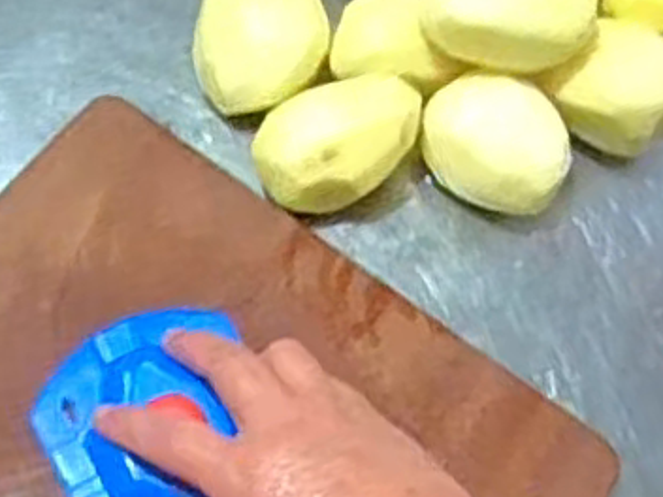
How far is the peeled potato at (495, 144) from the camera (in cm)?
61.9
